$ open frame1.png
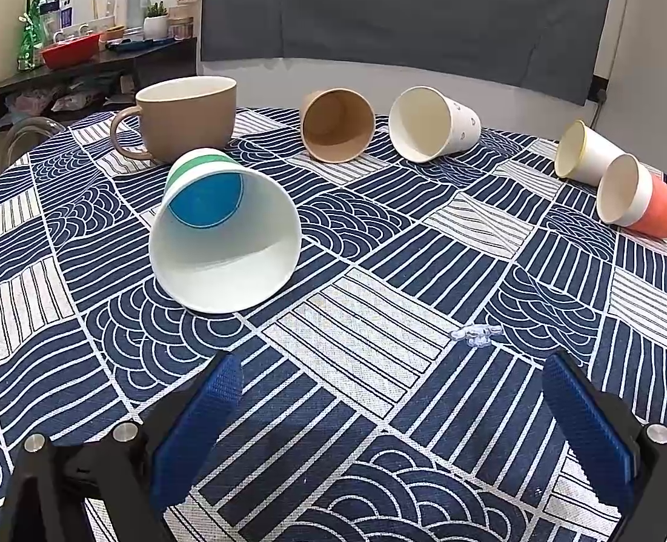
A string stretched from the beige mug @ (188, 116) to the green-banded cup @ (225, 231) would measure 5 inches.
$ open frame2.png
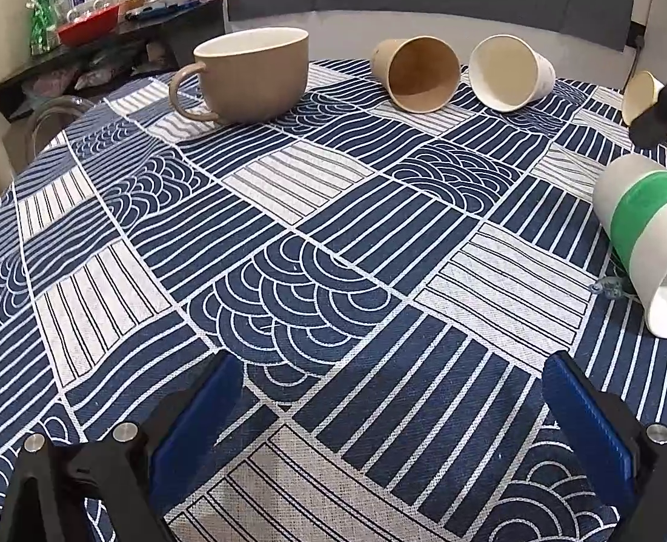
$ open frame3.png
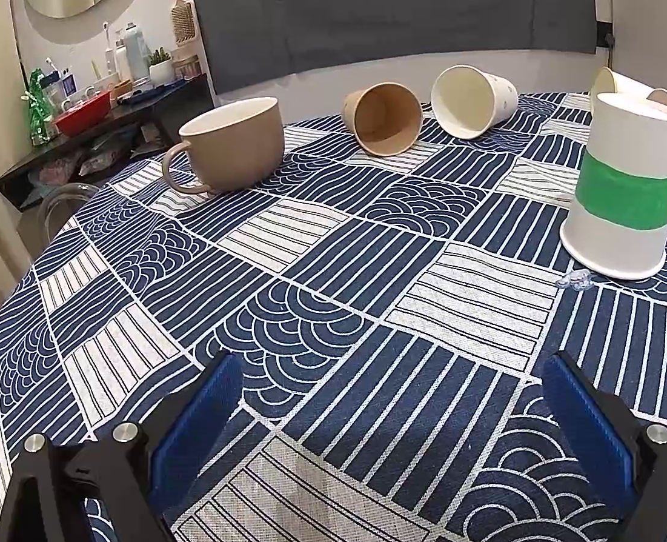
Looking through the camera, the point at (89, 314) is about 9 inches away.
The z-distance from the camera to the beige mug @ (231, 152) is 12 inches.
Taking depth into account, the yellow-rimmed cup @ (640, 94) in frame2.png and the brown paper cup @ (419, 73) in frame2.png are 11 inches apart.
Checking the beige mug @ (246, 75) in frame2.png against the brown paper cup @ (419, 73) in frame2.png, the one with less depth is the beige mug.
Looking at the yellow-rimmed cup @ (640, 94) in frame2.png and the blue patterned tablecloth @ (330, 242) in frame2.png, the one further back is the yellow-rimmed cup.
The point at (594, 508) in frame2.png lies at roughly 3 inches from the camera.
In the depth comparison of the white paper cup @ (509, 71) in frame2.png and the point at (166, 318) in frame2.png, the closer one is the point at (166, 318) in frame2.png.
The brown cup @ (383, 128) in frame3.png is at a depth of 14 inches.
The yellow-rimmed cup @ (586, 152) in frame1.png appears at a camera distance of 13 inches.
